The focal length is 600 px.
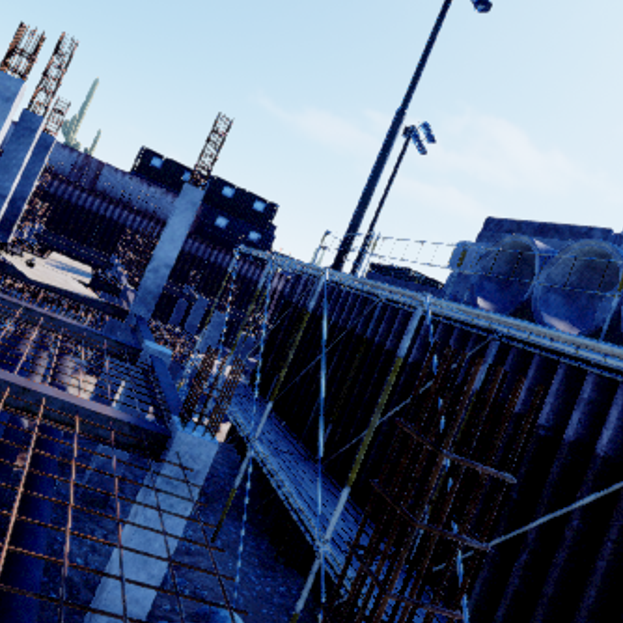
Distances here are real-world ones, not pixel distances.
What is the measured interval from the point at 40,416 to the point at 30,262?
11.3 m

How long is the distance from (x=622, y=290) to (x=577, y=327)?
6.72 ft

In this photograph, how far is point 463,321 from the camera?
10.9 m

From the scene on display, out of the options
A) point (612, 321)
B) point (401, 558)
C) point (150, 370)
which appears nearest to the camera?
point (401, 558)

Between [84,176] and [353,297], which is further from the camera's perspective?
[84,176]

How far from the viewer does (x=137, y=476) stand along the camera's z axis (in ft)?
50.5

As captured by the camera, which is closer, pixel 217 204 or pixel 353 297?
pixel 353 297

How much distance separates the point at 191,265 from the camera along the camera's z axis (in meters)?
42.2

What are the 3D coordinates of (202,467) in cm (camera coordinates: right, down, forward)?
(-151, 201, 826)

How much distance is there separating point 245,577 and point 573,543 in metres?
6.75

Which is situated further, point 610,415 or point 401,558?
point 610,415

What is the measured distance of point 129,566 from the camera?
321 inches

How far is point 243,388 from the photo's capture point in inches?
717

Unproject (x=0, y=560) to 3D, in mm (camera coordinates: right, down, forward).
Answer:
(-2193, 1706, 4258)

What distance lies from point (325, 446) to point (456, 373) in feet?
34.8

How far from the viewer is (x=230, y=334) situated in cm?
4403

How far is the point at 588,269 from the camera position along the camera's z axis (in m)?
10.5

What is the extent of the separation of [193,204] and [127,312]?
12.4ft

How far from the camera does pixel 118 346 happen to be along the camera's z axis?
12710 millimetres

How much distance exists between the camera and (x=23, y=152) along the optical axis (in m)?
15.4

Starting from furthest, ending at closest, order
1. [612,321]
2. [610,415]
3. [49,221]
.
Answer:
[49,221] > [612,321] > [610,415]

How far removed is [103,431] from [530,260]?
8.51 m

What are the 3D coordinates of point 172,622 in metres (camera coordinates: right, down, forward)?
(-2.27, 4.79, 10.04)
